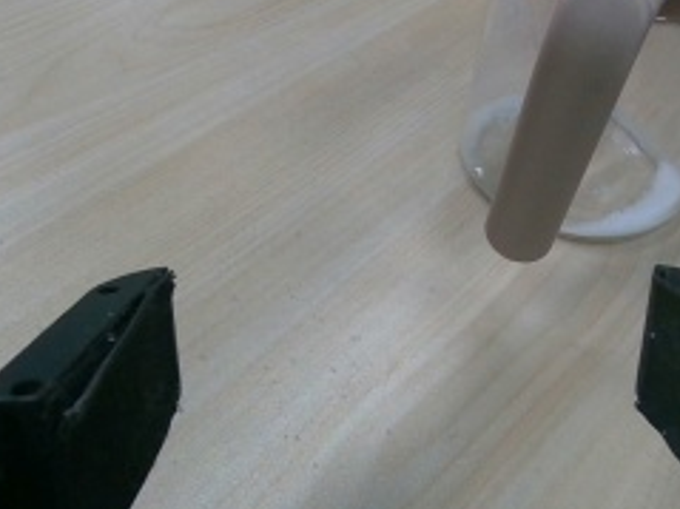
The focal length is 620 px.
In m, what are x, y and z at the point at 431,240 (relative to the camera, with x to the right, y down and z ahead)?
(0.029, -0.004, 0.193)

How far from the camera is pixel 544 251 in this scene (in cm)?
15.5

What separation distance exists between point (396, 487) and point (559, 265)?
0.284ft

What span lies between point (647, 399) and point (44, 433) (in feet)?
0.278

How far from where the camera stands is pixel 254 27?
267mm

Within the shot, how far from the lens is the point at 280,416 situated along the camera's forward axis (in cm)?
15.5

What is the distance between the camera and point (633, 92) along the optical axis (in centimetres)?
15.0

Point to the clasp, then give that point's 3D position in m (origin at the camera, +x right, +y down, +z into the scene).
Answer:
[567, 115], at (0.047, -0.029, 0.127)

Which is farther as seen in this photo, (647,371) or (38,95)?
(38,95)

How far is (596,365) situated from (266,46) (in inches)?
7.06

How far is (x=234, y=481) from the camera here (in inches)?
5.69

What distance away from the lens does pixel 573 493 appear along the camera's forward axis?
0.145 meters

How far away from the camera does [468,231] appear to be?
0.196 metres

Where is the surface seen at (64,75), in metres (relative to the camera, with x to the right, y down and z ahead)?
(-0.106, -0.069, 0.241)

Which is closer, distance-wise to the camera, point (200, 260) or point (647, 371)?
point (647, 371)

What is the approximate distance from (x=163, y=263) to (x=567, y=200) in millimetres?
114

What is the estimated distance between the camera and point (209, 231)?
193mm

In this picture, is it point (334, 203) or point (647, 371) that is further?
point (334, 203)
